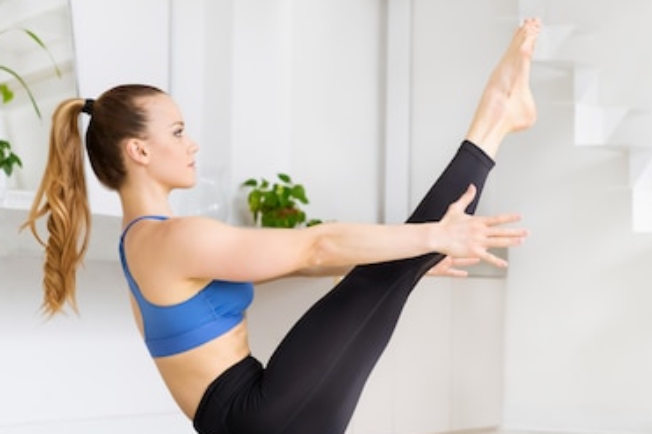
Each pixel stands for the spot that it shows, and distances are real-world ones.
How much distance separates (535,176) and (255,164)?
152cm

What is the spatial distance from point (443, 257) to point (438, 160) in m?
4.81

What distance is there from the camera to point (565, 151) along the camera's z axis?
27.1ft

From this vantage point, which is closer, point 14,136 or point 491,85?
point 491,85

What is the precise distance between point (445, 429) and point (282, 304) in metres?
1.31

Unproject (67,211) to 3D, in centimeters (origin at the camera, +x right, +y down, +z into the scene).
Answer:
(-56, -1, 378)

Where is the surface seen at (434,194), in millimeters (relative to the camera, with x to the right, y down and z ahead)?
(228, -48, 3674)

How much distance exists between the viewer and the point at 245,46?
7429 mm

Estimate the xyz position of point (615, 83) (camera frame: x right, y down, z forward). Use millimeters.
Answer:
(1337, -615, 8116)

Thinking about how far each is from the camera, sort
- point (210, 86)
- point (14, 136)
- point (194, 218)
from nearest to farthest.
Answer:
1. point (194, 218)
2. point (14, 136)
3. point (210, 86)

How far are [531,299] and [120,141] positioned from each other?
4812mm

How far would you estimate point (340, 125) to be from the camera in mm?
8280

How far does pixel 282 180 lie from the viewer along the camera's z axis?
7395 millimetres

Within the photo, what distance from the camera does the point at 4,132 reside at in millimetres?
6184

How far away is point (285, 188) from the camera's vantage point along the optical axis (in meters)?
7.34

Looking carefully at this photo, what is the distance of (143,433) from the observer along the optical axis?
7.07 meters

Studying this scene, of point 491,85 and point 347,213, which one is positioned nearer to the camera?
point 491,85

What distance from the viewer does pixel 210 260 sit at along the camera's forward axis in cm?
351

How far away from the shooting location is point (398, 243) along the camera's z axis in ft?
11.3

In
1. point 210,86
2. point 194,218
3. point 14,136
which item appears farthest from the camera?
point 210,86

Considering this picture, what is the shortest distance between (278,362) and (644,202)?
4.36 metres

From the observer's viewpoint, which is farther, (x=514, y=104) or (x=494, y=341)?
(x=494, y=341)

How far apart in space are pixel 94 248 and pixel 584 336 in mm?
2972
